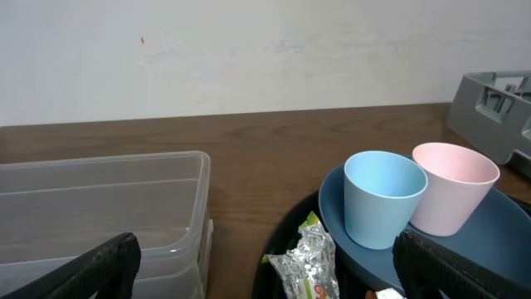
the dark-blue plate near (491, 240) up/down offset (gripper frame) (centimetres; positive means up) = -13.1
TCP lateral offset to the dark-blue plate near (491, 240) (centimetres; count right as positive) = 23.0
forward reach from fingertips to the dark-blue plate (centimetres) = 13.5
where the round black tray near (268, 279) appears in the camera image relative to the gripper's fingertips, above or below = below
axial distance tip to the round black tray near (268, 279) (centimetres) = 10.5
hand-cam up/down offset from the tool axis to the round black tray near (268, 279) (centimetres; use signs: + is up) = -15.1
